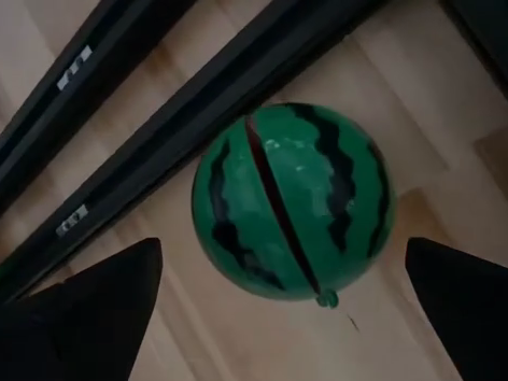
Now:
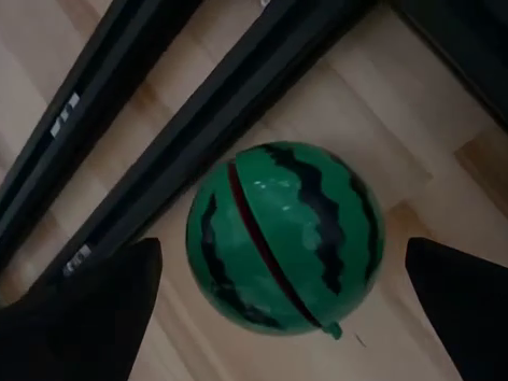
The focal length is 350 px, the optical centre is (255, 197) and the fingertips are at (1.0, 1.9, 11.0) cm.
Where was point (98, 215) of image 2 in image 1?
[98, 177]
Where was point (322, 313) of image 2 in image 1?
[324, 277]
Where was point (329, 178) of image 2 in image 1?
[347, 140]
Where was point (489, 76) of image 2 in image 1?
out of view
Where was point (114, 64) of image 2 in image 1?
[132, 19]
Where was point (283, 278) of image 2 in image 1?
[292, 233]
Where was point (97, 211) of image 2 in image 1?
[97, 173]
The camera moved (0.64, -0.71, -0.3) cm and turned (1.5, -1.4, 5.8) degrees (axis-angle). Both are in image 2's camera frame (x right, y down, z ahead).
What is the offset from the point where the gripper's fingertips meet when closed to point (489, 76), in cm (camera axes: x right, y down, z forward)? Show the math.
In image 1: out of view, so can't triangulate
Depth ≈ 9.8 cm
Right of the camera = (x − centre x) × depth / focal length = (489 − 255) × 9.8 / 350 = 6.6 cm
Down from the camera = (y − centre y) × depth / focal length = (76 − 197) × 9.8 / 350 = -3.4 cm
Offset = (right, down, depth) − fingertips = (6.6, -3.4, 9.8) − (1.0, 1.9, 11.0) = (5.6, -5.3, -1.2) cm
Is that point where the fingertips would close? no
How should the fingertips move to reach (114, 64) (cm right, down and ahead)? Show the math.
In image 1: (132, 19)
Lens distortion: small
Without the rotation = (132, 19) rotated by (-1.5, 1.4, -5.8) degrees = (126, 44)
Parallax in y = 44 − 64 = -20 px
Pixels from centre = 44 − 197 = -153 px
Depth = (focal length × move down − pixels from centre × move ahead) / parallax = (350 × (-0.71) − (-153) × (-0.3)) / (-20) = (-248.5 − 45.9) / (-20) = -294.4 / (-20) = 14.7 cm
Right of the camera = (x − centre x) × depth / focal length = (114 − 255) × 14.7 / 350 = -5.9 cm
Down from the camera = (y − centre y) × depth / focal length = (64 − 197) × 14.7 / 350 = -5.6 cm
Offset = (right, down, depth) − fingertips = (-5.9, -5.6, 14.7) − (1.0, 1.9, 11.0) = (-6.9, -7.5, 3.7) cm
Is that point where the fingertips would close? no
